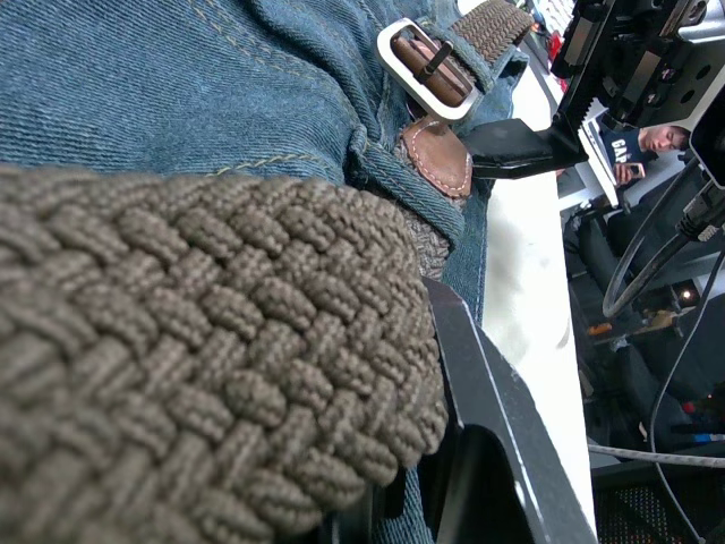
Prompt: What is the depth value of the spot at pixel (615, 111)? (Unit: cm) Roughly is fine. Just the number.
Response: 19

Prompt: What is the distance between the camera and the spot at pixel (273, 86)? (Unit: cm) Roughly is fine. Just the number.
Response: 12

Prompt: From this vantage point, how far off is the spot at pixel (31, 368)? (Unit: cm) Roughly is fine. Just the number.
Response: 4

